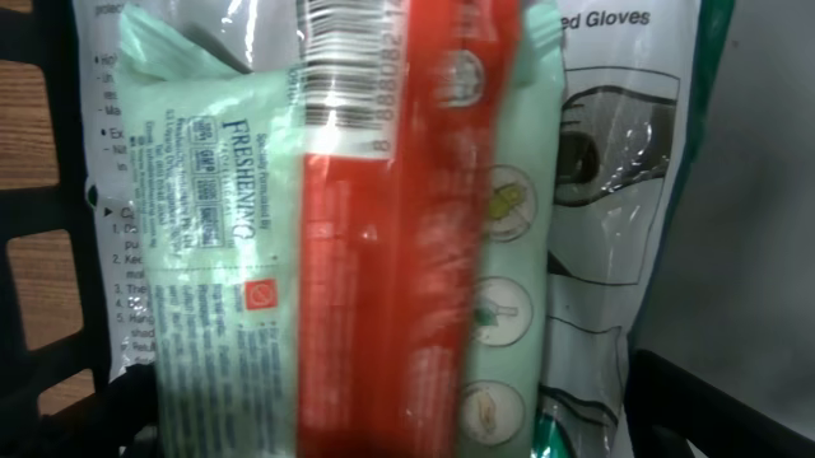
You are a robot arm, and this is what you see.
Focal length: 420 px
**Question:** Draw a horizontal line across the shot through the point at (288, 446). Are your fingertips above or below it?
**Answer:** Above.

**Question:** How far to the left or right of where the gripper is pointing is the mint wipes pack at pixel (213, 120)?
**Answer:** 3.4 cm to the left.

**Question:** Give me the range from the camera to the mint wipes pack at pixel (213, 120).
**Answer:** 7.4 cm.

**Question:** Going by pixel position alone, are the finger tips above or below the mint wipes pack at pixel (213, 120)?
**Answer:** Below.

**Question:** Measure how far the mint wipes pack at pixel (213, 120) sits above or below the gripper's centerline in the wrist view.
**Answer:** 5.7 cm up.

